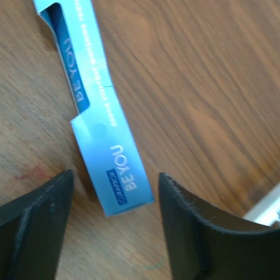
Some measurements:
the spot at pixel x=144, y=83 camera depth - 0.186 m.
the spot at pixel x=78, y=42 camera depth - 0.127 m.
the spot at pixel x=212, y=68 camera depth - 0.211 m.
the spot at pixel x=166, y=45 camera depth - 0.195 m.
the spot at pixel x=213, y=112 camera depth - 0.209 m.
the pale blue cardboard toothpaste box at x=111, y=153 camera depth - 0.133 m.
